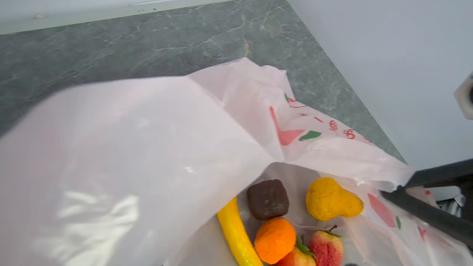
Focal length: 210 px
Operator: Width of the orange at pixel (274, 240) please.
a) 22.5 centimeters
b) 11.3 centimeters
c) 44.5 centimeters
d) 5.7 centimeters
Robot: d
Operator: Tell which is farther away: the orange at pixel (274, 240) or the pear at pixel (331, 202).
a) the pear
b) the orange
Robot: a
Operator: Please compute the straight-line distance between the pear at pixel (331, 202) and the orange at pixel (274, 240).
a) 6.9 centimeters
b) 11.1 centimeters
c) 4.3 centimeters
d) 2.7 centimeters
Robot: b
